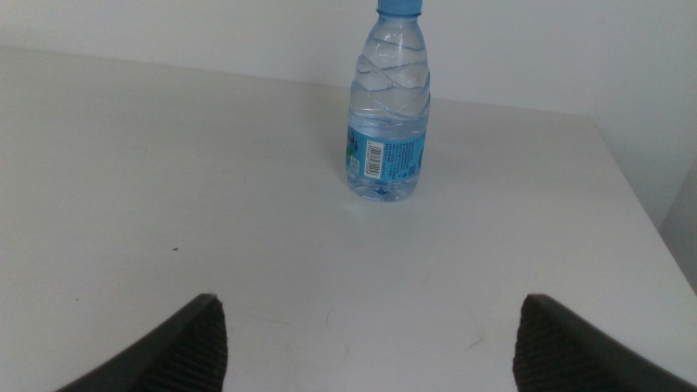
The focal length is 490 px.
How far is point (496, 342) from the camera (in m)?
0.306
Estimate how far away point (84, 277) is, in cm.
33.0
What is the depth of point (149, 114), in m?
0.533
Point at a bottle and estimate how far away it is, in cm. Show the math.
Pixel: (390, 94)
Opposite edges: (351, 95), (429, 103)
Size in the image = √((429 - 351)² + (103 - 95)²) = 78 px
True size ≈ 6.2 cm
Depth = focal length · true size / size in the image = 490 · 6.2 / 78 = 38.9 cm
